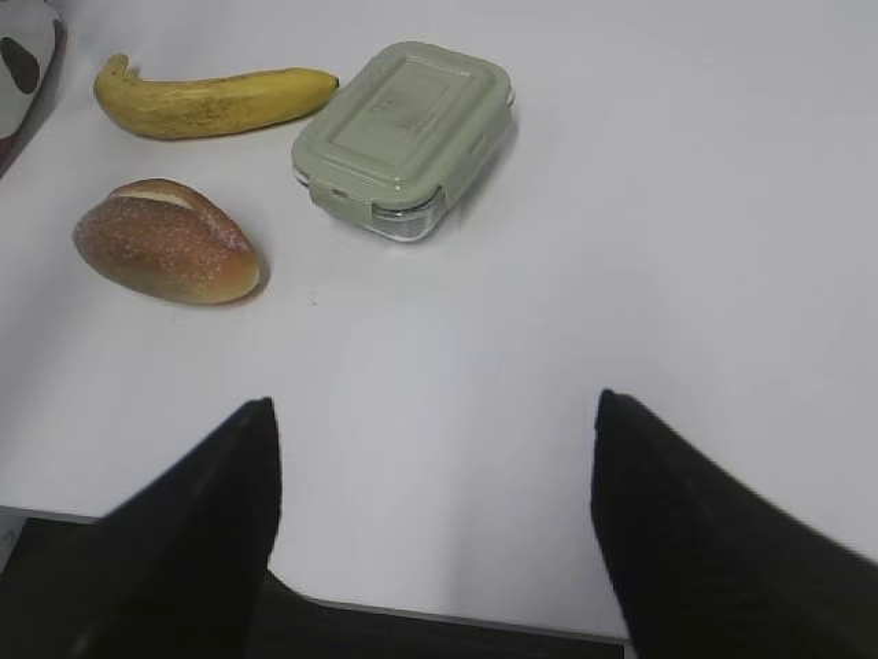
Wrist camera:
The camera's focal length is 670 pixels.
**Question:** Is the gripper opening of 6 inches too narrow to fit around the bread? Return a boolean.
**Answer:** false

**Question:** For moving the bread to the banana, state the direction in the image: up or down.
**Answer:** up

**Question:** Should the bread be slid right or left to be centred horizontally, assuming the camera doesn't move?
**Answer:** right

